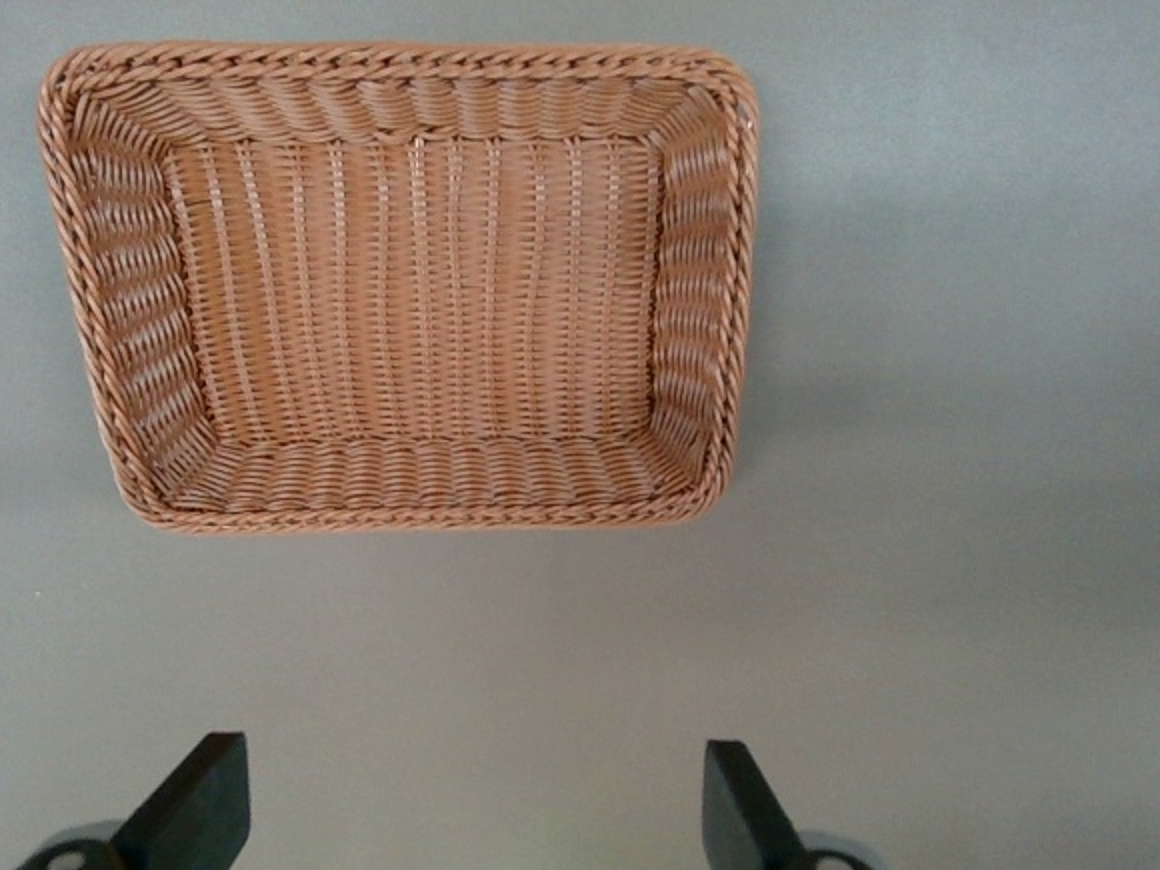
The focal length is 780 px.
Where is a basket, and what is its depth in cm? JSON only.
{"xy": [397, 285], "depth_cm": 44.8}
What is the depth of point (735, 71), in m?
0.36
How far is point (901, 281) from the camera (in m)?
0.47
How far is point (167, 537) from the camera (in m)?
0.50
